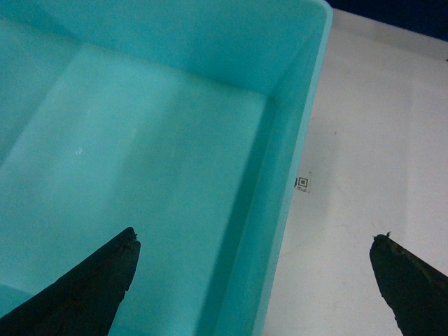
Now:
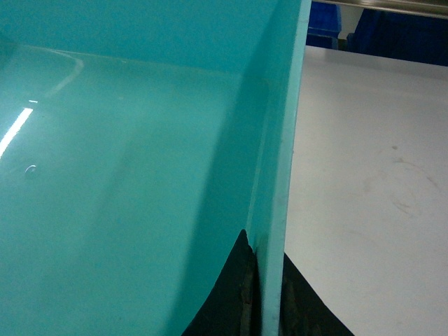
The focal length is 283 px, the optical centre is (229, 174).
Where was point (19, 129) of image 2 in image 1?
out of view
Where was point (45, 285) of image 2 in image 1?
out of view
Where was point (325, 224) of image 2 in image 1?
[54, 140]
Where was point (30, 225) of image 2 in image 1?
out of view
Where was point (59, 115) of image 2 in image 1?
out of view
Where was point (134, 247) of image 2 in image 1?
out of view
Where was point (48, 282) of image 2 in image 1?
out of view
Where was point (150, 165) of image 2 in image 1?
out of view
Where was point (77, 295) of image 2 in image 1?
out of view
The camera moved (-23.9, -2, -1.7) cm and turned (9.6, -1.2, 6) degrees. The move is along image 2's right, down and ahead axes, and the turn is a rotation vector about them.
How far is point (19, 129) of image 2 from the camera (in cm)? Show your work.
In image 1: out of view, so can't triangulate
Estimated depth: about 20.0 cm
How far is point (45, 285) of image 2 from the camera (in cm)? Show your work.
In image 1: out of view, so can't triangulate
Estimated depth: about 15.8 cm
